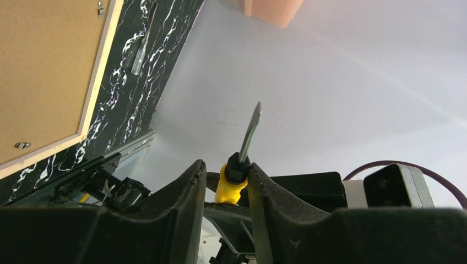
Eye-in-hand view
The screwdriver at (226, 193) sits 0.026 m from the gripper's fingertips.
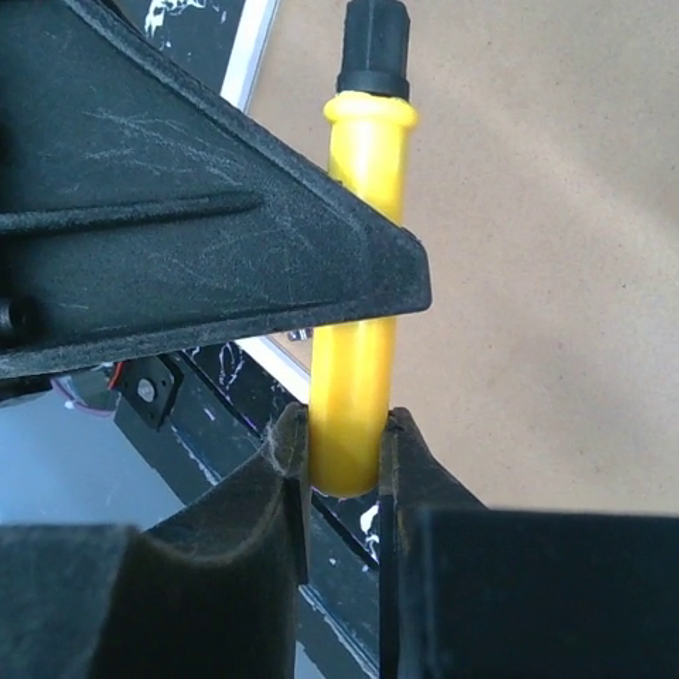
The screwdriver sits 0.070 m from the gripper's fingertips.
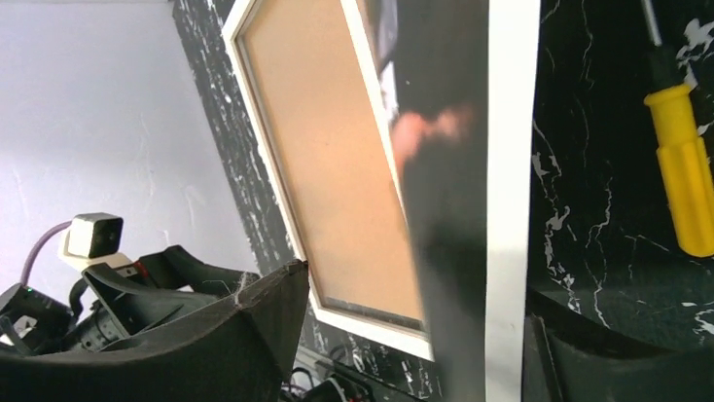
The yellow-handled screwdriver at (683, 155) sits 0.147 m from the gripper's fingertips.
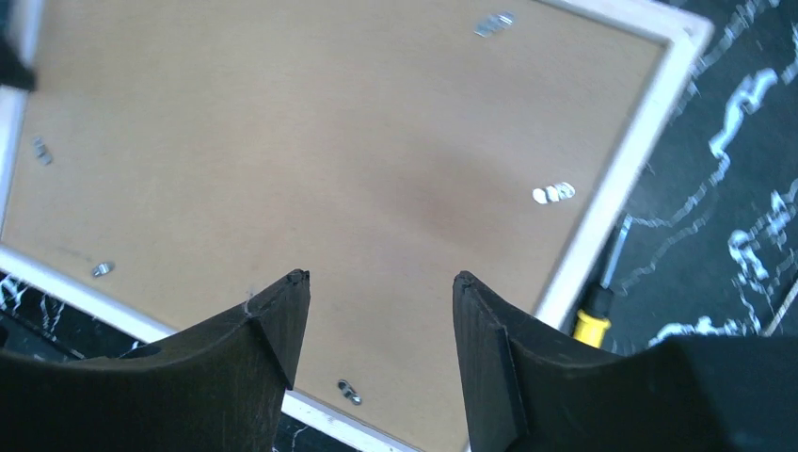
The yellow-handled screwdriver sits 0.180 m from the gripper's fingertips.
